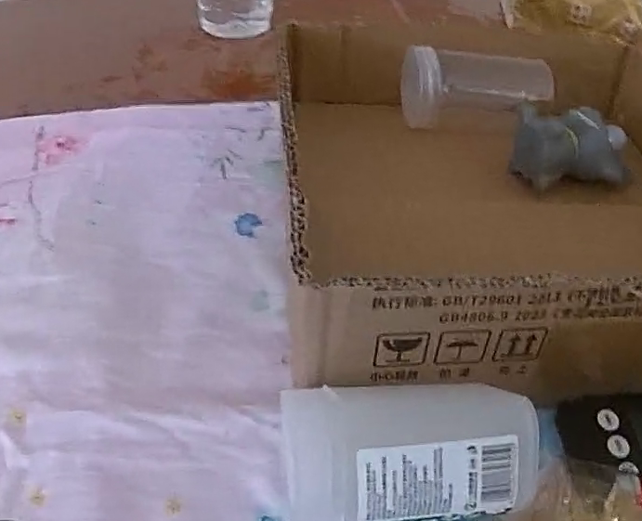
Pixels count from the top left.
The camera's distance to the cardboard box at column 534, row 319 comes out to 250 mm.
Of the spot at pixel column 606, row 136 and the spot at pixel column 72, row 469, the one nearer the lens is the spot at pixel column 72, row 469.
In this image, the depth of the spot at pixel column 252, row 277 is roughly 342 mm.
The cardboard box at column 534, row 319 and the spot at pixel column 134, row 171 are 255 mm apart.
